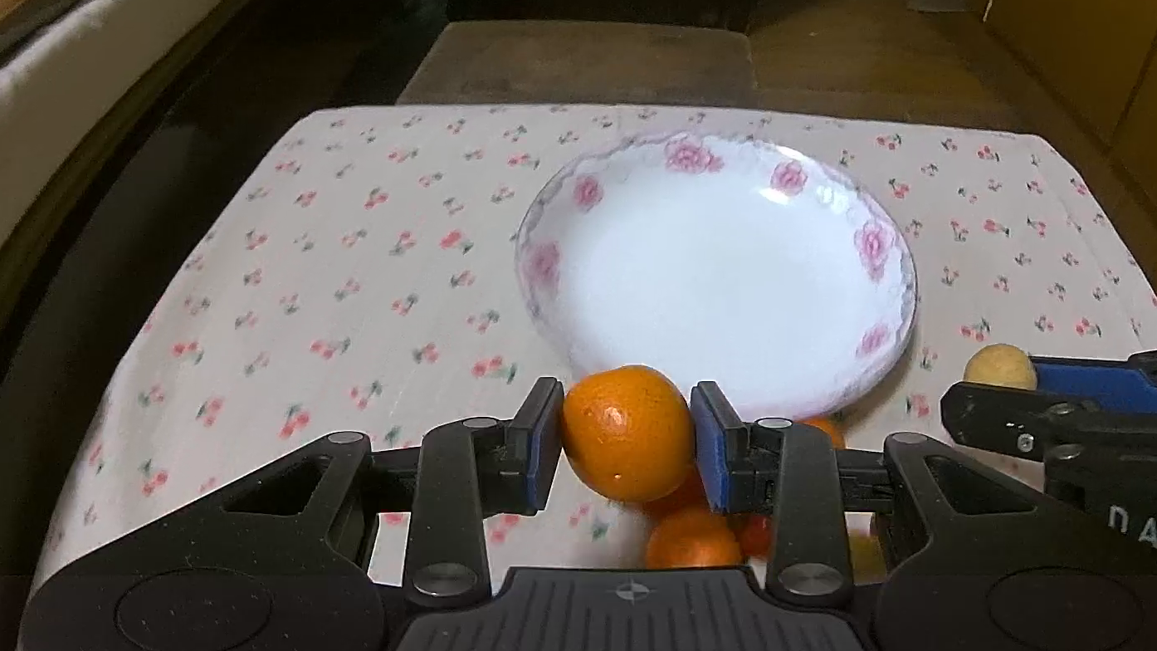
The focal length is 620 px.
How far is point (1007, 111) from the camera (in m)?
0.971
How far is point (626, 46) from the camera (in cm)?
50.7
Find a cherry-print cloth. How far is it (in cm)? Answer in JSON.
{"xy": [353, 293], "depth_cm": 29.2}
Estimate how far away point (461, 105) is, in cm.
42.0
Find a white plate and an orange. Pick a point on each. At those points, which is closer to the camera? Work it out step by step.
White plate: at (737, 263), depth ≈ 31.2 cm
Orange: at (626, 428), depth ≈ 13.5 cm
Compare the depths: 13.5 < 31.2
Closer to the camera: orange
